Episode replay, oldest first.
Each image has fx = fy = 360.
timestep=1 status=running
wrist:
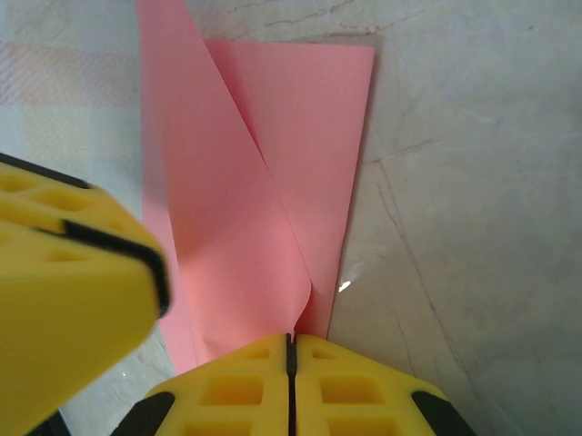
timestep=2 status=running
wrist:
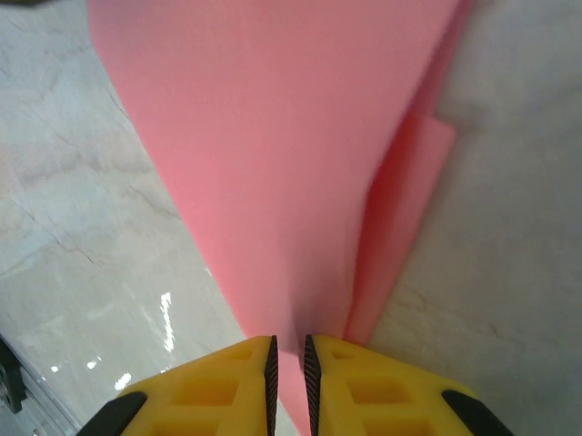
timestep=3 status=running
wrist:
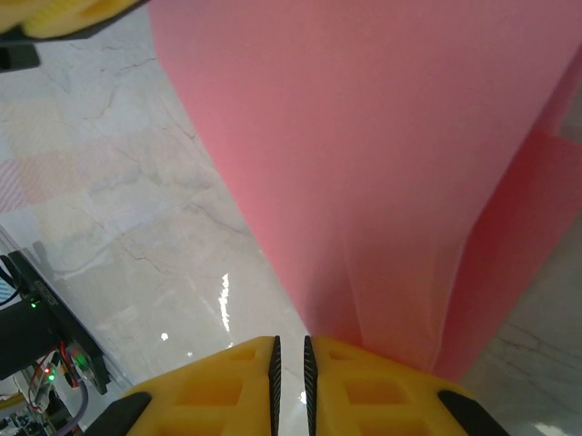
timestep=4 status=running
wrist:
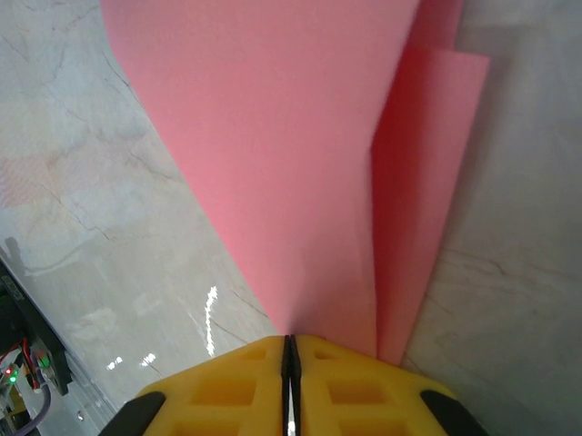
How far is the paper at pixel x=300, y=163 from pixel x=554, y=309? Around 4.8cm.
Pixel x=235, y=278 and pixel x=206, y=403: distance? Around 4.0cm.
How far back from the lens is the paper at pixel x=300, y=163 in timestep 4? Around 7.1cm.
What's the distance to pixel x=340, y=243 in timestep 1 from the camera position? Around 7.9cm.
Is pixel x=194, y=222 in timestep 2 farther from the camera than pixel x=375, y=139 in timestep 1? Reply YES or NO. YES.
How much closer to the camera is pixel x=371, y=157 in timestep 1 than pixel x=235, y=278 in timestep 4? 3.2cm.
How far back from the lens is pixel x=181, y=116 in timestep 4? Around 9.4cm.
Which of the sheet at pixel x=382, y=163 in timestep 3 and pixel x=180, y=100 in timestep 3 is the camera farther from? Pixel x=180, y=100 in timestep 3.
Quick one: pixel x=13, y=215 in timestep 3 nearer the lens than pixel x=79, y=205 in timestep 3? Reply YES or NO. NO.
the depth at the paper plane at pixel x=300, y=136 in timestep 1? Around 8.1cm.
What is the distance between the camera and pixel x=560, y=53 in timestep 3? Around 4.5cm.
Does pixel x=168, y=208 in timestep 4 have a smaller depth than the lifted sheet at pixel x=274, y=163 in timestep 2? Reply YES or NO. NO.
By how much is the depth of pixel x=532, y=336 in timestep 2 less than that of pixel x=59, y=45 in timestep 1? 11.3cm.
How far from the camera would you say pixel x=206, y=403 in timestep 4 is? Around 6.7cm.
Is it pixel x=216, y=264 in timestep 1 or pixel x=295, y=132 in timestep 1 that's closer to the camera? Pixel x=295, y=132 in timestep 1.
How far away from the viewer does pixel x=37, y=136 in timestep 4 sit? Around 17.6cm.
